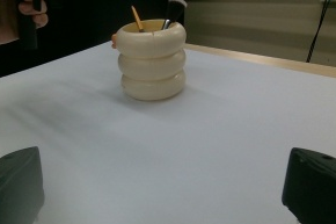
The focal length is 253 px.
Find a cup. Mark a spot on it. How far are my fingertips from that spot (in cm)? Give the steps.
Where the fingertips would meet: pixel (159, 153), depth ≈ 11.2 cm
Cup: pixel (153, 62), depth ≈ 34.2 cm
Forward = object depth − fingertip depth = 34.2 − 11.2 = 23.0 cm
Right of the fingertips ≈ 1.0 cm
Down from the fingertips ≈ -11.0 cm
Total distance = √(forward² + right² + down²) = √(23.0² + 1.0² + (-11.0)²) = 25.5 cm
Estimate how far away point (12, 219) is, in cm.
7.0
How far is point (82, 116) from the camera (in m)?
0.367
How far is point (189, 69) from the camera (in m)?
0.467
